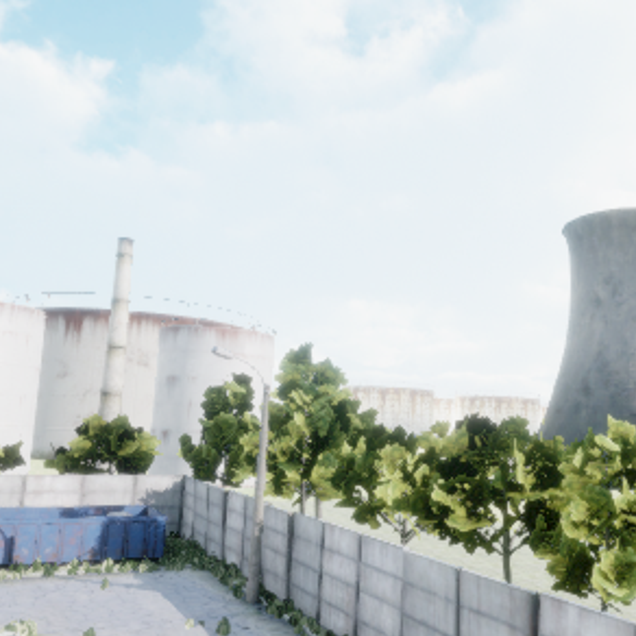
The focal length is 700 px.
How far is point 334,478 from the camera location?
29.2 meters

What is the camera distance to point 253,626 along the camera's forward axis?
81.8 feet

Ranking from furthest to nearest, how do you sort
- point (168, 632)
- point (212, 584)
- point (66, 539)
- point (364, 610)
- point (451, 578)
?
point (66, 539), point (212, 584), point (168, 632), point (364, 610), point (451, 578)

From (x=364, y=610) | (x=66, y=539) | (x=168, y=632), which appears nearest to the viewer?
(x=364, y=610)

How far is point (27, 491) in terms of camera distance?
40.5 m

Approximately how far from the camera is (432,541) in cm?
4519

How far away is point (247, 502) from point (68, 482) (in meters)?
13.3

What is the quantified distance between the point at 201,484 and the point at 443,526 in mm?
18530

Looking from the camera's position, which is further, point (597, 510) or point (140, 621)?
point (140, 621)

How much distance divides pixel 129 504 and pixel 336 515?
64.7ft

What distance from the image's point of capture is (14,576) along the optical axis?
103ft

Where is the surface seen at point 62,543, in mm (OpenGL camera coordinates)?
(-12000, -10927, -34301)

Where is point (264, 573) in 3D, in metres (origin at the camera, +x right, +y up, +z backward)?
(-2.20, -11.39, -30.61)

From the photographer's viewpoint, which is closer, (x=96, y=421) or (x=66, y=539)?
(x=66, y=539)

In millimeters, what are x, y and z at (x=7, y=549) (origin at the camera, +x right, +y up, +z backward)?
(-14093, -10864, -33392)

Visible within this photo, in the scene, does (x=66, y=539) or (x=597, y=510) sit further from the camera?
(x=66, y=539)

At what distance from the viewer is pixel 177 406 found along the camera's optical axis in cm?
7661

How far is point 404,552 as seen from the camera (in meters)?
20.6

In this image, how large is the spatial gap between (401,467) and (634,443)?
9.54 m

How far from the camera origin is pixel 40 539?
3400 centimetres

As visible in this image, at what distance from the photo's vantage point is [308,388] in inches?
1346

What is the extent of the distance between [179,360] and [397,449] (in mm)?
52999

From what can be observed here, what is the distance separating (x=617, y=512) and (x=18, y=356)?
62709 mm
